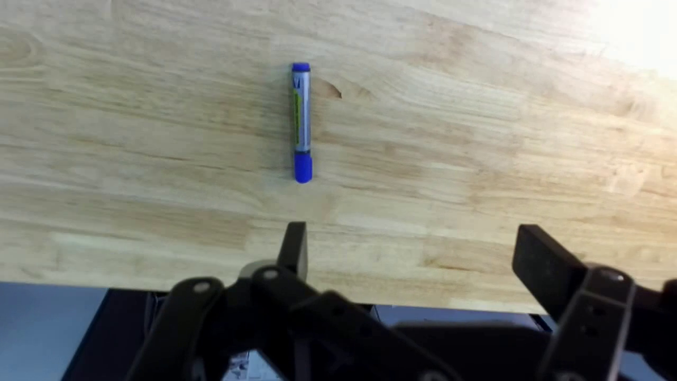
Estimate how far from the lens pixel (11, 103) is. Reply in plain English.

Around 36.4 centimeters.

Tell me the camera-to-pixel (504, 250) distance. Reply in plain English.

Roughly 56.0 centimeters from the viewpoint.

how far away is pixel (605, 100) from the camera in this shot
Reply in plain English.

48.2 centimeters or so.

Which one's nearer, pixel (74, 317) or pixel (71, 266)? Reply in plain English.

Pixel (71, 266) is closer to the camera.

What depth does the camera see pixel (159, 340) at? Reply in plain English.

About 8.8 centimeters.

